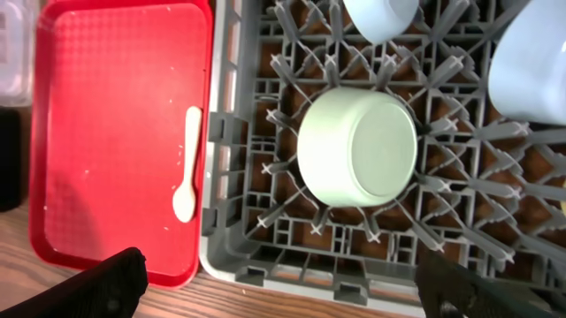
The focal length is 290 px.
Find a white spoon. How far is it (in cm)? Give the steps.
Position in the image: (183, 197)
Edges: (182, 222), (190, 107)
Apparent span = √((190 − 182)² + (222 − 107)²) = 115 px
Actual span ≈ 15.8 cm
Distance from the camera = focal length × actual span / apparent span = 290 × 15.8 / 115 = 39.8 cm
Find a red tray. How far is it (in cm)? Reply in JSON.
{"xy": [122, 63], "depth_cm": 42.0}
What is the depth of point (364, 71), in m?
0.334
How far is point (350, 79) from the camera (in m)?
0.337
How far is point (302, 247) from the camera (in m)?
0.346
